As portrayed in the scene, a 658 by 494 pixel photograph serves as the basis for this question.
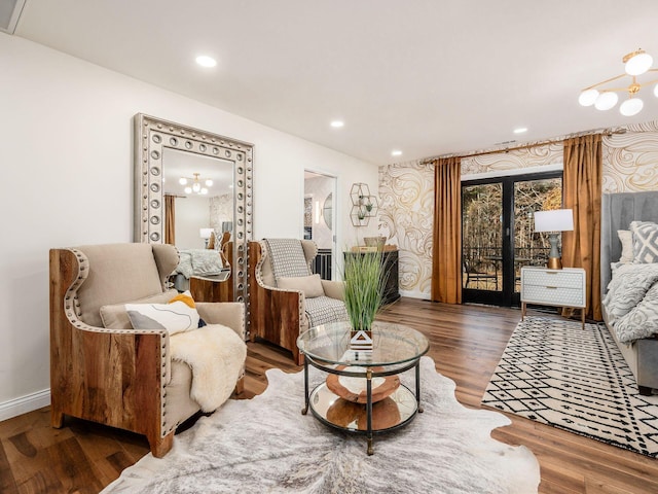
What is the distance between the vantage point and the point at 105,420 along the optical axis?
164cm

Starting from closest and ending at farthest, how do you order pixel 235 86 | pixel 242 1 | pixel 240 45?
pixel 242 1 < pixel 240 45 < pixel 235 86

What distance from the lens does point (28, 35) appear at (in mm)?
2029

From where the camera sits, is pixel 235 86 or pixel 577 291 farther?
pixel 577 291

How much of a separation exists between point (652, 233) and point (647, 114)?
4.46ft

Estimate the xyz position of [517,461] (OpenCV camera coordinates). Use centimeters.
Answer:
(87, 99, 149)

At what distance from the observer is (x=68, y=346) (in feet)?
5.69

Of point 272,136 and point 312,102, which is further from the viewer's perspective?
point 272,136

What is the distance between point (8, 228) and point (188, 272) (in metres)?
1.24

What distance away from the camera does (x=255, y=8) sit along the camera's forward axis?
1826 millimetres

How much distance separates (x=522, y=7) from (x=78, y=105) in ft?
9.59

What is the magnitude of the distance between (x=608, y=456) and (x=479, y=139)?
147 inches

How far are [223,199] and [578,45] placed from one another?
3.06 m

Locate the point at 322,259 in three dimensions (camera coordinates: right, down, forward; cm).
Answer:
(-11, 21, 539)

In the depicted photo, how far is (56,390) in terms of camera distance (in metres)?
1.80

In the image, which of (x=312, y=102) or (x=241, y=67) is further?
(x=312, y=102)

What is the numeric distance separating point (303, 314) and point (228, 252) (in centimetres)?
110

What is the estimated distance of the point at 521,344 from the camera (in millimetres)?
3139

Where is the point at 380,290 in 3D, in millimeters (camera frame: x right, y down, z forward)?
(297, 250, 1842)

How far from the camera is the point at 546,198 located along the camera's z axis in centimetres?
449

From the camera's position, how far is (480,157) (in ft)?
16.1

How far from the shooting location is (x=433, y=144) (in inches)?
178

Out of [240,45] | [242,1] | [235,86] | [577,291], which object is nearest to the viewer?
[242,1]
